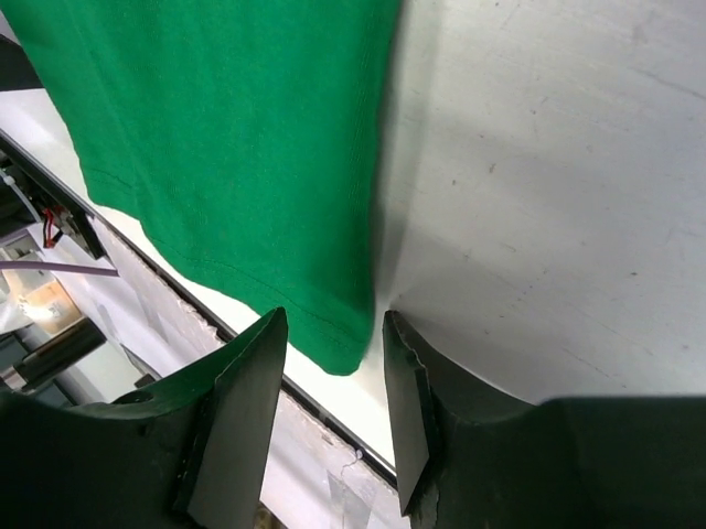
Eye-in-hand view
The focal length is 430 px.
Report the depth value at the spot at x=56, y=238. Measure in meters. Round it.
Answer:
Looking through the camera, the spot at x=56, y=238 is about 0.47 m away.
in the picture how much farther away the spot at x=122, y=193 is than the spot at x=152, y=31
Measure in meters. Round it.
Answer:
The difference in camera distance, the spot at x=122, y=193 minus the spot at x=152, y=31, is 0.10 m.
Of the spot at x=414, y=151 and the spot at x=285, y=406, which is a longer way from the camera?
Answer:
Comparing the spot at x=285, y=406 and the spot at x=414, y=151, the more distant object is the spot at x=285, y=406.
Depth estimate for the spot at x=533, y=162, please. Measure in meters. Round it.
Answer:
In this image, the depth of the spot at x=533, y=162 is roughly 0.08 m.
